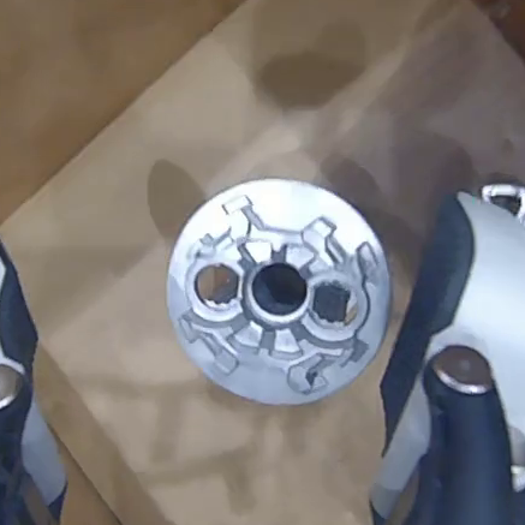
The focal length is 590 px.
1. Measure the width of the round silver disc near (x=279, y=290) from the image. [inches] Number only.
2.3
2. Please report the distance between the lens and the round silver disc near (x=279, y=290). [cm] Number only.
15.6
